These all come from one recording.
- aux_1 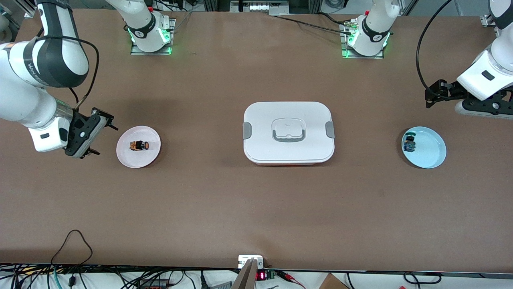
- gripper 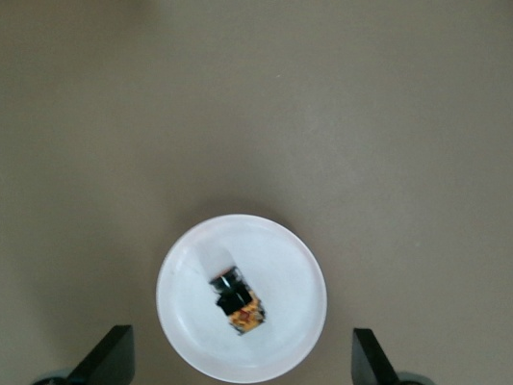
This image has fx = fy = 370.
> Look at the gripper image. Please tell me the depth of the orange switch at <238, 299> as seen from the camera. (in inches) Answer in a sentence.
In camera coordinates, the orange switch at <238, 299> has a depth of 15.2 in.
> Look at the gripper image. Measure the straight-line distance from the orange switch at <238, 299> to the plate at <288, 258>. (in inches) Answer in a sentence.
From the orange switch at <238, 299> to the plate at <288, 258> it is 2.7 in.
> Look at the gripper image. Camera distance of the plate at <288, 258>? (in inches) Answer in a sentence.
The plate at <288, 258> is at a depth of 15.8 in.
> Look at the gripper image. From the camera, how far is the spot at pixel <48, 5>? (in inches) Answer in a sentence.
The camera is separated from the spot at pixel <48, 5> by 17.3 in.
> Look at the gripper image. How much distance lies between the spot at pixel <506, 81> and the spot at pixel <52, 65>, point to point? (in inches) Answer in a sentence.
The spot at pixel <506, 81> and the spot at pixel <52, 65> sit about 19.9 in from each other.
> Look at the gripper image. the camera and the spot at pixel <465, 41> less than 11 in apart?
No.
